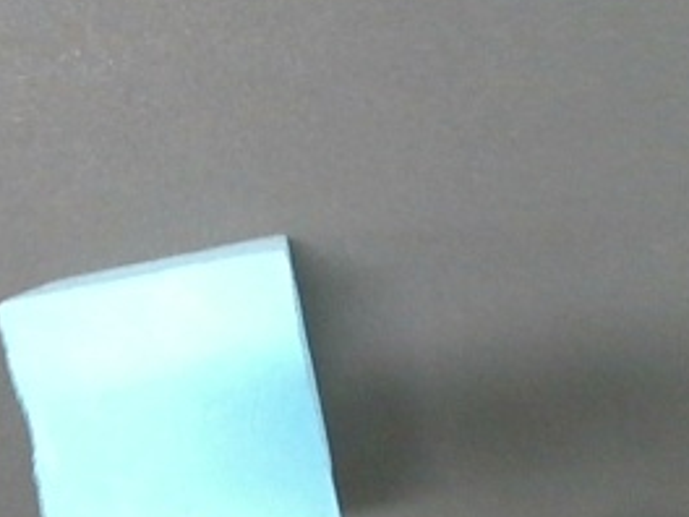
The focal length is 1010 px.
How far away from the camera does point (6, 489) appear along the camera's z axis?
25.3 cm

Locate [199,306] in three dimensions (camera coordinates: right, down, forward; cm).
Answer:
(-2.8, 0.9, 19.4)

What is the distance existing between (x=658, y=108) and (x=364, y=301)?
8.6 centimetres

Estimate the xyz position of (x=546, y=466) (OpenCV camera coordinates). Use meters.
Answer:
(0.051, 0.053, 0.263)

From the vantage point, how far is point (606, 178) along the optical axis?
0.262m

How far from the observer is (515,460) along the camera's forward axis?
263 millimetres

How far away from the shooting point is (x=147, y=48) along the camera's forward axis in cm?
25.2

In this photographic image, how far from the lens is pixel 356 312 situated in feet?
0.847

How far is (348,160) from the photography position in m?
0.257

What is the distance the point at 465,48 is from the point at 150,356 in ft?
0.383

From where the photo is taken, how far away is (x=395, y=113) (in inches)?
10.12

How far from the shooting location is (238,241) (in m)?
0.255

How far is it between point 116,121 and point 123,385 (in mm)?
84

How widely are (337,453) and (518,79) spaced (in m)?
0.104

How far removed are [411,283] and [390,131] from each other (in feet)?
0.125

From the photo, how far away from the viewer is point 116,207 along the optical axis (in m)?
0.253

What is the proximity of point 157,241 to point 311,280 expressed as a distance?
4.0 centimetres

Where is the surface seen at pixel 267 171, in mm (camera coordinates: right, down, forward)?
(-20, -22, 255)
